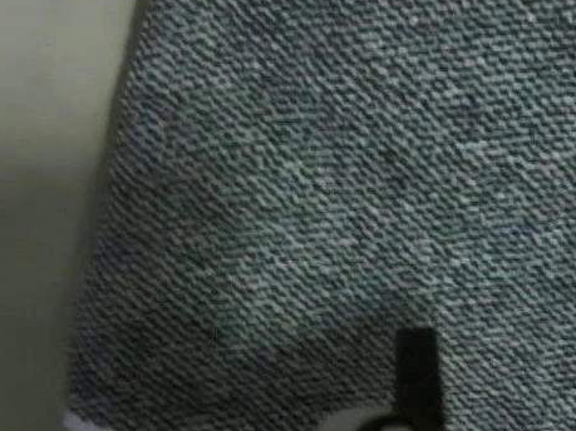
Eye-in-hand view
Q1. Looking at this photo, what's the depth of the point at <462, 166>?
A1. I'd say 28.2 cm.

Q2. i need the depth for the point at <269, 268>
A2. 29.3 cm, roughly.

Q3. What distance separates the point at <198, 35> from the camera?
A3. 28.6 cm.

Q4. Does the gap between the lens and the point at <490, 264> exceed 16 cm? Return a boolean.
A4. True

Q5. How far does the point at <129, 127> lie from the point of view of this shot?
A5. It's roughly 29.0 cm from the lens.

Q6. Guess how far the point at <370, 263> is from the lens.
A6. It's roughly 29.2 cm from the lens.

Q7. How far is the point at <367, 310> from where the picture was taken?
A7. Depth: 29.5 cm.

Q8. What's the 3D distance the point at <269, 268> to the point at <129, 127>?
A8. Just about 6.0 cm.

